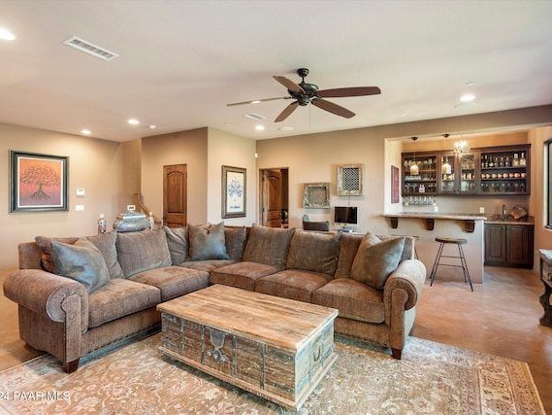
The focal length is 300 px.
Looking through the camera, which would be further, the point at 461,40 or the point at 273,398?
the point at 461,40

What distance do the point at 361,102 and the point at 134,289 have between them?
3586 millimetres

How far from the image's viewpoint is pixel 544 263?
113 inches

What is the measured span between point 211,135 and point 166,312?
4116mm

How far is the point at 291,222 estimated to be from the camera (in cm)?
664

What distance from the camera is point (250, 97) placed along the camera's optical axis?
160 inches

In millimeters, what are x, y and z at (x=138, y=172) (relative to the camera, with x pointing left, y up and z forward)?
(3333, 847, 7429)

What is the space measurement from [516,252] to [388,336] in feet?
15.7

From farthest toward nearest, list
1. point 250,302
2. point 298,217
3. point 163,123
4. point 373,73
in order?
point 298,217 > point 163,123 > point 373,73 > point 250,302

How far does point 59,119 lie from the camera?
521 cm

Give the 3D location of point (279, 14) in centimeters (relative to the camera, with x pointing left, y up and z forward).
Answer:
(-3, 141, 221)

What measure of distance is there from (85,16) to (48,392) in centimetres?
265

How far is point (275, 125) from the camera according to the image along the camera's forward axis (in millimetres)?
5639

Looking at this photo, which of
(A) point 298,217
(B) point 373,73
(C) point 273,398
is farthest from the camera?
(A) point 298,217

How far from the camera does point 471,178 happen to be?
6.37 m

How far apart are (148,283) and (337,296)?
1.86m

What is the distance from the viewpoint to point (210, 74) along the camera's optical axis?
10.8 feet

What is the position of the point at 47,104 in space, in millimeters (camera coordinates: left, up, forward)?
(3249, 1462, 4390)

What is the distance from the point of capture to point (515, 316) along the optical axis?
10.8 ft

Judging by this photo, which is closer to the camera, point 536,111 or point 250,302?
point 250,302

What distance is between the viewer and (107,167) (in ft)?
23.6

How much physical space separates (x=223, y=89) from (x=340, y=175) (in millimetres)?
3024
